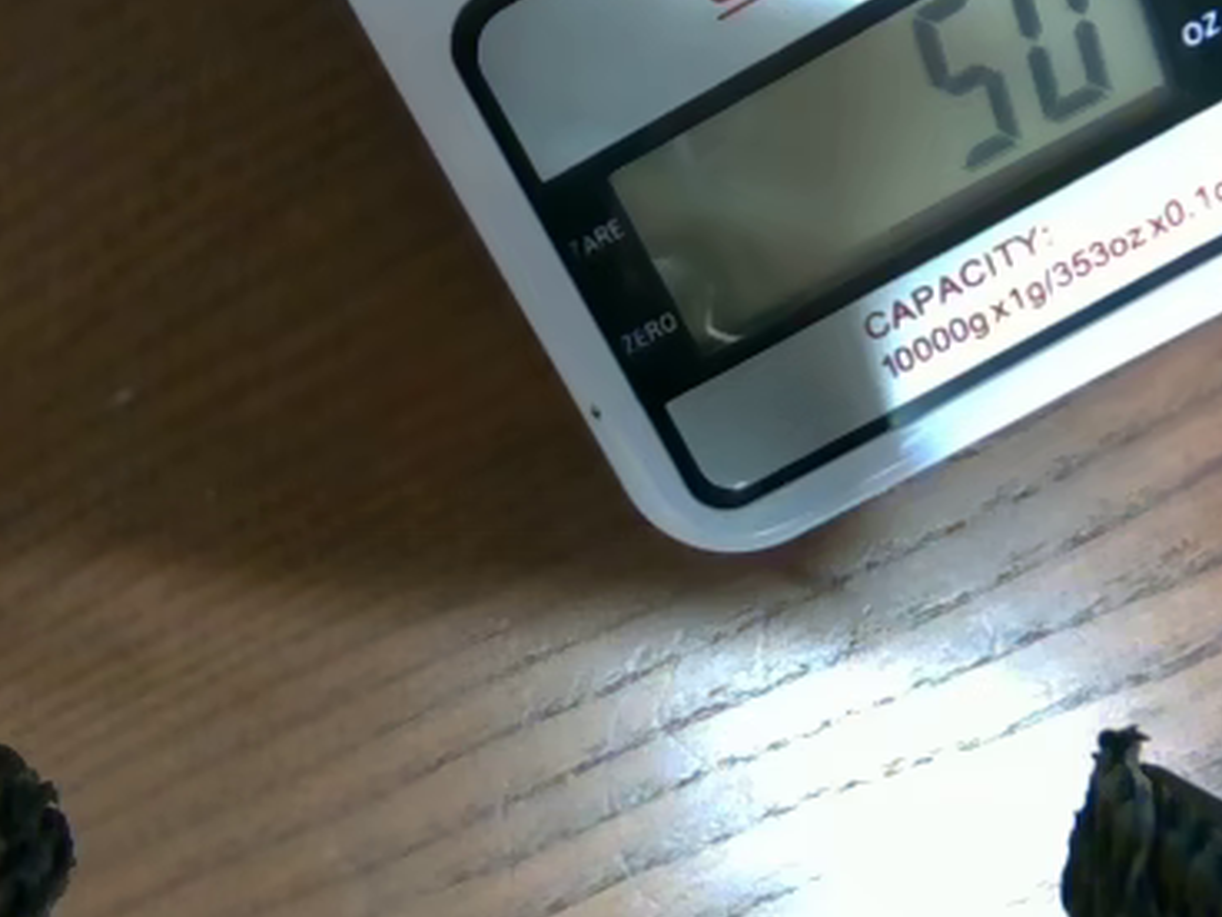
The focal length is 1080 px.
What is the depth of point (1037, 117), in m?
0.103
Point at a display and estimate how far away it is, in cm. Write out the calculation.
Location: (934, 111)
Opposite edges: (855, 39), (952, 213)
Size in pixels = √((952 - 855)² + (213 - 39)²) = 199 px
Actual size ≈ 1.9 cm
Depth = focal length × actual size / size in pixels = 1080 × 1.9 / 199 = 10.3 cm
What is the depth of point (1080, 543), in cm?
13.1
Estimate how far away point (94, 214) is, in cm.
12.3
